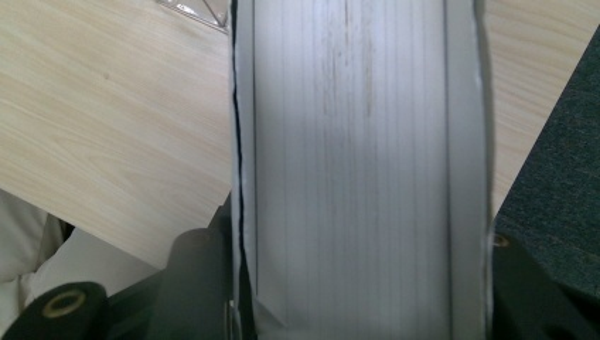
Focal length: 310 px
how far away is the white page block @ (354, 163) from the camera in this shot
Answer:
0.063 m.
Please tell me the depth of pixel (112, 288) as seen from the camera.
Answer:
0.382 m.
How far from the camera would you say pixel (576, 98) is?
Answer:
0.915 m.
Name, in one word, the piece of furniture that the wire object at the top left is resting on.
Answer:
Table
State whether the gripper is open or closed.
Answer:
The gripper is open, with its black fingers spread apart.
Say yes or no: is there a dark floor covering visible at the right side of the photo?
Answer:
Yes, there is.
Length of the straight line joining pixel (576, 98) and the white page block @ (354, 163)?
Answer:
1.199 m.
